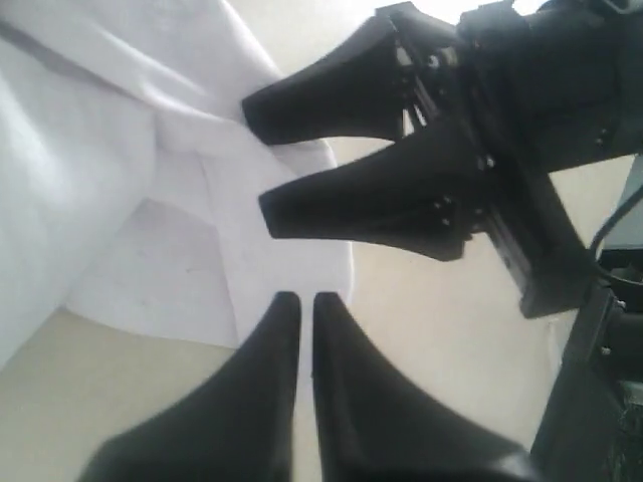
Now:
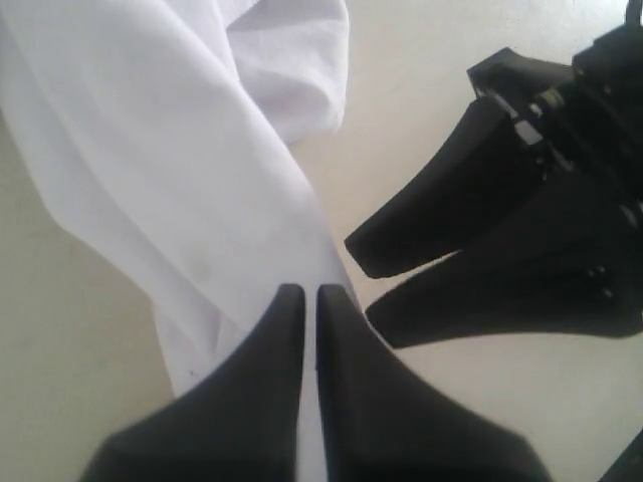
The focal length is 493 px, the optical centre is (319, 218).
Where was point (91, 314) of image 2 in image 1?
out of view
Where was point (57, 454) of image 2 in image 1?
out of view
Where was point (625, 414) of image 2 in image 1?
[525, 418]
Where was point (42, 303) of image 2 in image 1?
out of view
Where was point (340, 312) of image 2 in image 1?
on the gripper
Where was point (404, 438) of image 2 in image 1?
on the gripper
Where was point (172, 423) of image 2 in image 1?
on the gripper
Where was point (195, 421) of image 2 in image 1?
on the gripper
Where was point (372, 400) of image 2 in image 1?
on the gripper
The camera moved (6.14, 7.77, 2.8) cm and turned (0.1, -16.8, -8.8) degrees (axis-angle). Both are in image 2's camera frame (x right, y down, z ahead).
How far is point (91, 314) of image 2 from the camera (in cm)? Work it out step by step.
In image 1: out of view, so can't triangulate
Depth by eye ≈ 20.7 cm
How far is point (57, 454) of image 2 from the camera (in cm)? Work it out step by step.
In image 1: out of view, so can't triangulate
Depth by eye ≈ 19.9 cm
